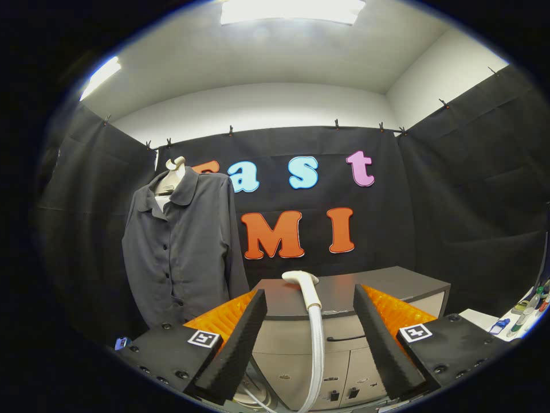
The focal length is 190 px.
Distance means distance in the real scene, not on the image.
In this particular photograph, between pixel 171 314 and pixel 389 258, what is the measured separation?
1.289 m

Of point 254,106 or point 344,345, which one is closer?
point 344,345

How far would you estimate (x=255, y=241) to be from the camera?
116.6cm

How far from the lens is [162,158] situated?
1444 millimetres

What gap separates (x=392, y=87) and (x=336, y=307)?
10.548 ft

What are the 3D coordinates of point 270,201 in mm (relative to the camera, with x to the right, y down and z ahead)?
(-32, -36, 1208)

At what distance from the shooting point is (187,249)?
0.497 metres

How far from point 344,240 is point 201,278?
933mm

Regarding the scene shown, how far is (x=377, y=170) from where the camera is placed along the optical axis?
119.8 centimetres

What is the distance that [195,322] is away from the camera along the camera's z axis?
0.089 metres

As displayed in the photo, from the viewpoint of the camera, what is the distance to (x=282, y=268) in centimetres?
112.5

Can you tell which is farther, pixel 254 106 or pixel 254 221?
pixel 254 106

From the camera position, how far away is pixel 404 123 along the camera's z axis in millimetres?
1779

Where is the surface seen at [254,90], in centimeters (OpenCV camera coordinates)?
(-38.0, -189.3, 219.9)

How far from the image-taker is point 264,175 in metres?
1.249

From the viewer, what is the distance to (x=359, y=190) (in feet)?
3.867

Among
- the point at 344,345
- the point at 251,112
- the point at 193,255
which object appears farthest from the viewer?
the point at 251,112

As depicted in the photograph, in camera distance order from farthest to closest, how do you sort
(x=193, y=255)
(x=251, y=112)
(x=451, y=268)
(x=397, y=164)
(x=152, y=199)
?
(x=251, y=112), (x=397, y=164), (x=451, y=268), (x=152, y=199), (x=193, y=255)

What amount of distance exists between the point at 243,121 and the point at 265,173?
129.0 cm

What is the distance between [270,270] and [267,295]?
649mm

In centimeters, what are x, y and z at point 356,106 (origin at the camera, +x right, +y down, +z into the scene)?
(102.6, -158.7, 205.4)

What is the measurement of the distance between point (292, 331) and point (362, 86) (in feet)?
10.636
